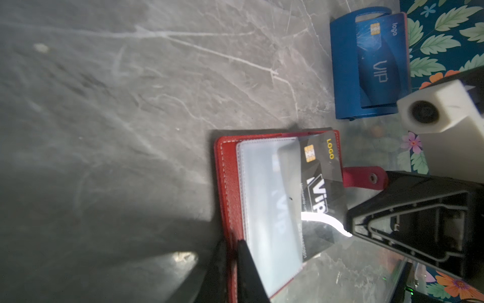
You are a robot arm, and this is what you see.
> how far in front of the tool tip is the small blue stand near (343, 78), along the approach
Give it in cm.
14.5
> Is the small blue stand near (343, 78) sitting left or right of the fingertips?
right
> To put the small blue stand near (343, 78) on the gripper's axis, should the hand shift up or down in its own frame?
up
